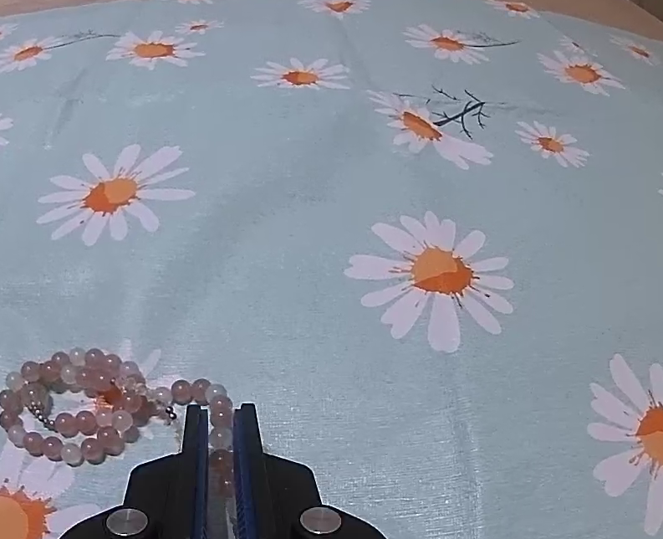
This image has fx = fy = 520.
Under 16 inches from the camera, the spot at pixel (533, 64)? yes
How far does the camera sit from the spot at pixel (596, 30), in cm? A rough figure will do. It's roughly 43 centimeters from the lens.
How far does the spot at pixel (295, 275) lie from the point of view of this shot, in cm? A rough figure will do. Depth: 17 centimeters.
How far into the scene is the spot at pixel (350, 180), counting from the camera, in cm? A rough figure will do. Looks like 21 centimeters.
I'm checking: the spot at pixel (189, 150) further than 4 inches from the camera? yes
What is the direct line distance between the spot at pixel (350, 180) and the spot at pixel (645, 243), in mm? Around 139 millimeters.
